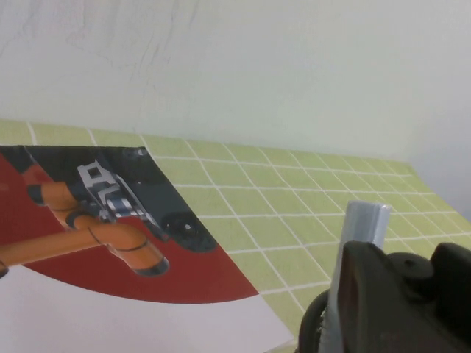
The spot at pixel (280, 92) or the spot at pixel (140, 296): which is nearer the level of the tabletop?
spot at pixel (140, 296)

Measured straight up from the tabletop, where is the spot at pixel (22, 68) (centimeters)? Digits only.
4.2

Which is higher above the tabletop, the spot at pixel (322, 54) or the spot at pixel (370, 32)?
spot at pixel (370, 32)

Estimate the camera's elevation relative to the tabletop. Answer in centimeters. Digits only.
19.6

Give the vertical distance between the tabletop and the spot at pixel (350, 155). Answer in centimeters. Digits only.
0.0

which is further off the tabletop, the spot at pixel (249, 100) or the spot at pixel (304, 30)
spot at pixel (304, 30)

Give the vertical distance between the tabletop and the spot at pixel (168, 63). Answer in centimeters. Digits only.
7.1

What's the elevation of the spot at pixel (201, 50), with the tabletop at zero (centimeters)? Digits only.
8.9

